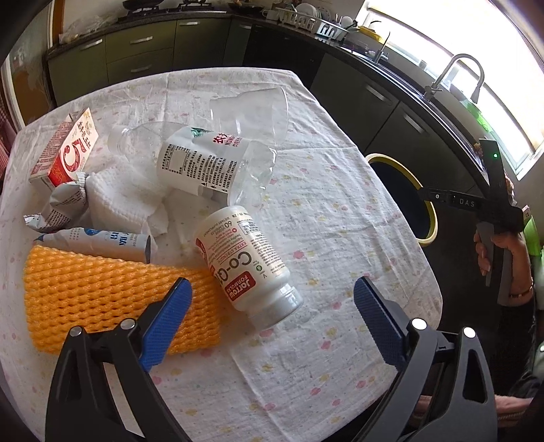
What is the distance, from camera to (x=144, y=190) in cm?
16.0

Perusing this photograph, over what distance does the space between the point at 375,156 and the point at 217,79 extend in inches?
14.30

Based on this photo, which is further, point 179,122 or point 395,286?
point 179,122

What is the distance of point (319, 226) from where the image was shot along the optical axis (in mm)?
210

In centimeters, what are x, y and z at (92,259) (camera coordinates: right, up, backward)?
(-11.0, -2.2, -9.4)

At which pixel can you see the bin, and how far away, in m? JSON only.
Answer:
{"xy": [428, 207], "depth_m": 0.396}

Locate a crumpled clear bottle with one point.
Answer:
(204, 167)

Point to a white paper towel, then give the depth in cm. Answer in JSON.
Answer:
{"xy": [126, 201], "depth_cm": 13.6}

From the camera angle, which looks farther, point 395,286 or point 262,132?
point 262,132

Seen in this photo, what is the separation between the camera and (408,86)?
718 mm

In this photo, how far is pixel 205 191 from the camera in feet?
0.52

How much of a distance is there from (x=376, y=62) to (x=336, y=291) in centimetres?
127.7

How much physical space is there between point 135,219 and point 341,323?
189 millimetres

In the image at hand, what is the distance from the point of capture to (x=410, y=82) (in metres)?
0.79

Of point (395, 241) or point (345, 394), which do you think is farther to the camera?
point (395, 241)

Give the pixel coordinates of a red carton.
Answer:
(65,150)

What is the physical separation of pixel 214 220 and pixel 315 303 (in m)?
0.11

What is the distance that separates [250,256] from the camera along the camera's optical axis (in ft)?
0.42

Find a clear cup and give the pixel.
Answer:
[252,109]

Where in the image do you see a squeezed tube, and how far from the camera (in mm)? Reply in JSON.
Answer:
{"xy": [99, 241], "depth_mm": 113}

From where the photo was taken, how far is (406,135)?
0.60m

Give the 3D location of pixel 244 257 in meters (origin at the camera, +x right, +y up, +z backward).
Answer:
(-0.016, -0.020, -0.126)

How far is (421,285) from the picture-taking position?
21.1cm
